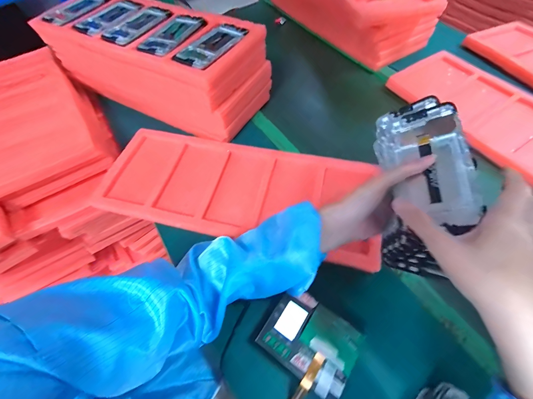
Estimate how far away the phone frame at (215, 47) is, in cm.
48.4
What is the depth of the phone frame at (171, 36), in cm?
51.5
